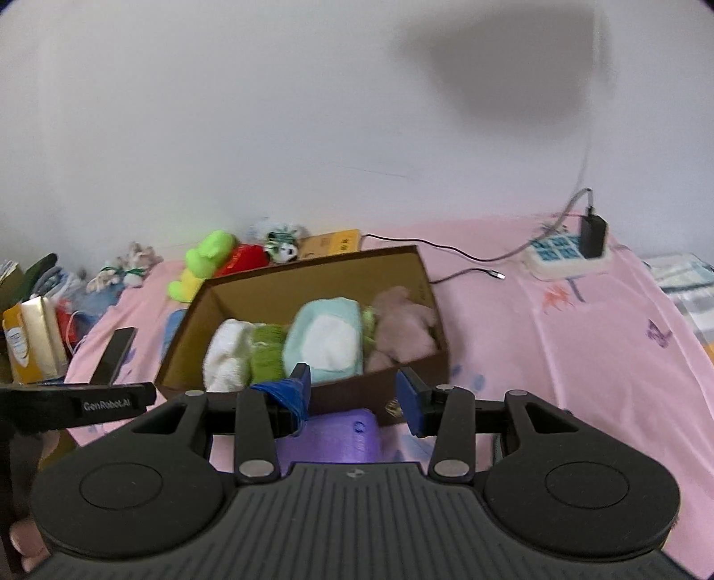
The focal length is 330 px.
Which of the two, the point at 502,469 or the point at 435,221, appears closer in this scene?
the point at 502,469

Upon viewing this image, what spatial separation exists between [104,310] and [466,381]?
83.0cm

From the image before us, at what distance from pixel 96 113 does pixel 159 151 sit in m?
0.243

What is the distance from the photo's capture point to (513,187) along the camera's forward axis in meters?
0.642

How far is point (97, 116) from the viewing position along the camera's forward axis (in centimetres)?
55.3

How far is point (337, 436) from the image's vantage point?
29.5 centimetres

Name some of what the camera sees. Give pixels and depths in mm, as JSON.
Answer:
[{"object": "power strip", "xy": [566, 252], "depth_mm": 501}, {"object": "brown cardboard box", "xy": [347, 398], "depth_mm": 306}]

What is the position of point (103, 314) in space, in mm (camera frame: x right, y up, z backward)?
(-638, -59, -661)

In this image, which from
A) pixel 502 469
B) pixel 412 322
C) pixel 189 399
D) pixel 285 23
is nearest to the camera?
pixel 502 469

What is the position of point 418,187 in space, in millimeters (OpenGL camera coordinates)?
(128, 215, -665)

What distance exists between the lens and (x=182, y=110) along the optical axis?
56.9 cm

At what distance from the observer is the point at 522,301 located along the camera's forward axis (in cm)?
47.6

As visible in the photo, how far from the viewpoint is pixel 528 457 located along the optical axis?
0.056 meters

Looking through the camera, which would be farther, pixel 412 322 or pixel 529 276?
pixel 529 276

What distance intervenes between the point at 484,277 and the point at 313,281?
289mm

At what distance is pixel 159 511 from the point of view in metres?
0.040

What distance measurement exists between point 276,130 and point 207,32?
275 mm

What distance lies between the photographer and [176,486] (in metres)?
0.047
